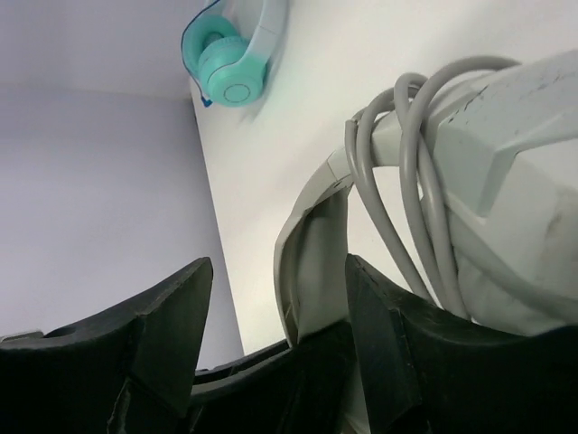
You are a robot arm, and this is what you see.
Input: Is the ear cup at <208, 27> left or right of the robot hand?
Output: left
Input: You're trying to reach the headphones at <226, 63>. Move left or right?
Output: left
Input: How far forward along the gripper's axis does the headphones at <226, 63> sit relative to the gripper's fingertips?
Output: about 32.6 centimeters
